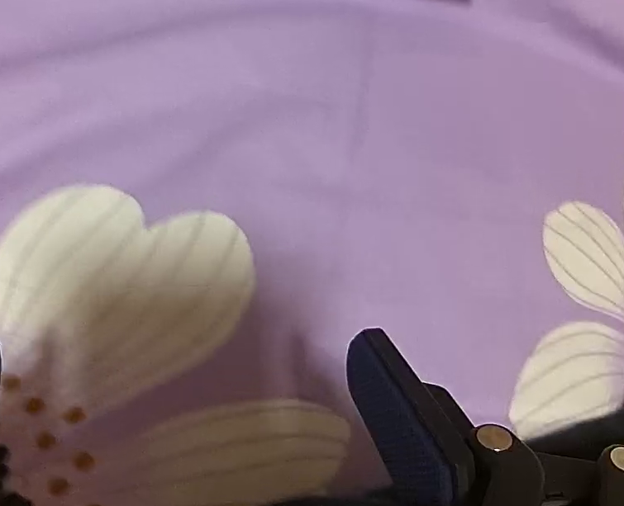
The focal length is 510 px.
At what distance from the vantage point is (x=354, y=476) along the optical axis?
0.16 m

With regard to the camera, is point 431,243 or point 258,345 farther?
point 431,243

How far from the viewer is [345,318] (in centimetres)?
18.3

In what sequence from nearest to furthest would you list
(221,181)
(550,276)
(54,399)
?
1. (54,399)
2. (221,181)
3. (550,276)

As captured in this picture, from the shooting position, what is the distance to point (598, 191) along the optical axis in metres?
0.26

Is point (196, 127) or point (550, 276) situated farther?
point (550, 276)

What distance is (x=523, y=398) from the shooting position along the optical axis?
190 mm

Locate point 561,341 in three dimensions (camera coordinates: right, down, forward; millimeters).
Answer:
(113, 41, 206)

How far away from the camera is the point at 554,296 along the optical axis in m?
0.21

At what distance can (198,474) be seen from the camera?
14.6cm

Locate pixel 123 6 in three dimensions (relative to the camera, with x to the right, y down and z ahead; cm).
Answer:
(-8.7, -12.0, 21.3)

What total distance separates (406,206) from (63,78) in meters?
0.15

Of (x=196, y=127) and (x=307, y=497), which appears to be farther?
(x=196, y=127)

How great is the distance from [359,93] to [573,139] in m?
0.14

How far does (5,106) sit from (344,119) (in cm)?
14.7

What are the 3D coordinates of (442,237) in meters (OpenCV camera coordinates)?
(0.055, -0.006, 0.210)

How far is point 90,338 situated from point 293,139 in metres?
0.11

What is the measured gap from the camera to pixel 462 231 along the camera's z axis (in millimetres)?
215

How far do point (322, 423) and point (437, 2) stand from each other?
246 millimetres

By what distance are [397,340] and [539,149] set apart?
0.468 feet

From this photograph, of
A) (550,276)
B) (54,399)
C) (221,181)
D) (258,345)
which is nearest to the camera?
(54,399)

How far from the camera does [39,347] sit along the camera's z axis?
0.482 feet

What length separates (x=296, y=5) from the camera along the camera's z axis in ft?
0.81
